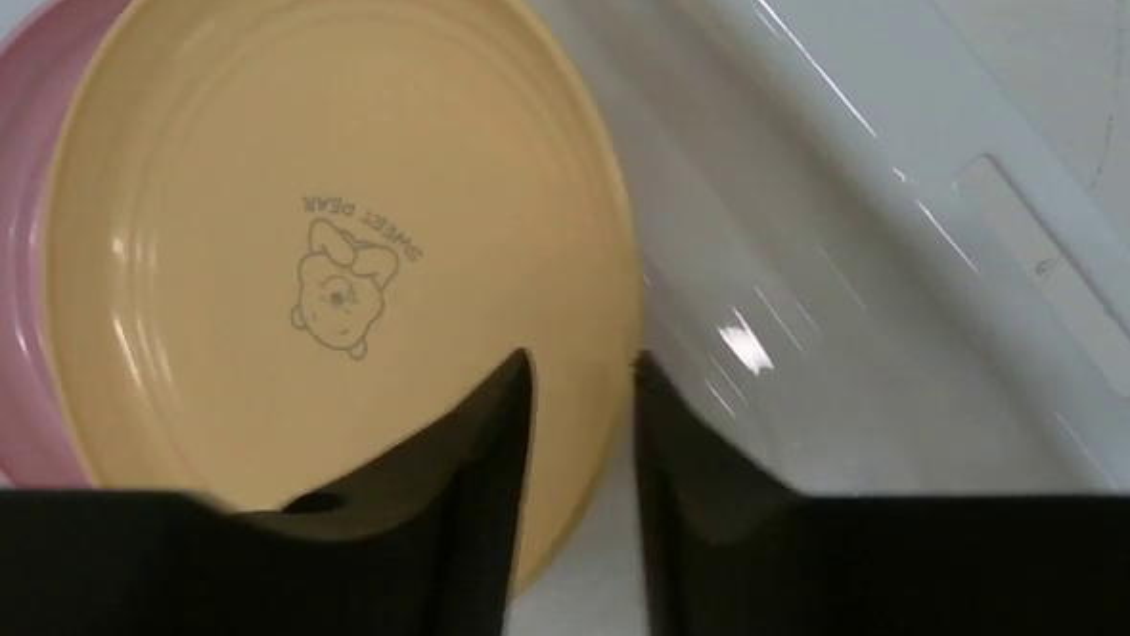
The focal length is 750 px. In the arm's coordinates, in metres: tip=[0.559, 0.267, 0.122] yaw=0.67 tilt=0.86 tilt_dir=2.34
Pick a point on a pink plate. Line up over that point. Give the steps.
Pink plate: pixel (45, 54)
Going straight down, the gripper lands at: (591, 359)
Offset right in the picture ≈ -0.167 m
Offset up in the picture ≈ 0.080 m
Picture right, in the arm's axes = (cos(yaw), sin(yaw)) = (cos(0.67), sin(0.67)) = (0.784, 0.621)
Picture up, in the arm's axes = (-sin(yaw), cos(yaw)) = (-0.621, 0.784)
Move = offset right · picture right + offset up · picture up = -0.167 · (0.784, 0.621) + 0.080 · (-0.621, 0.784) = (-0.181, -0.041) m
Target = tip + move = (0.559, 0.267) + (-0.181, -0.041) = (0.378, 0.226) m
Length of the move = √((-0.181)² + (-0.041)²) = 0.186 m
Already lined up (within 0.02 m)? 0.186 ≥ 0.02, so no
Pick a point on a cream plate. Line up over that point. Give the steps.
Cream plate: pixel (338, 188)
Going straight down, the gripper lands at: (591, 359)
Offset right in the picture ≈ -0.064 m
Offset up in the picture ≈ 0.038 m
Picture right, in the arm's axes = (cos(yaw), sin(yaw)) = (cos(0.67), sin(0.67)) = (0.784, 0.621)
Picture up, in the arm's axes = (-sin(yaw), cos(yaw)) = (-0.621, 0.784)
Move = offset right · picture right + offset up · picture up = -0.064 · (0.784, 0.621) + 0.038 · (-0.621, 0.784) = (-0.074, -0.010) m
Target = tip + move = (0.559, 0.267) + (-0.074, -0.010) = (0.485, 0.257) m
Length of the move = √((-0.074)² + (-0.010)²) = 0.075 m
Already lined up (within 0.02 m)? 0.075 ≥ 0.02, so no
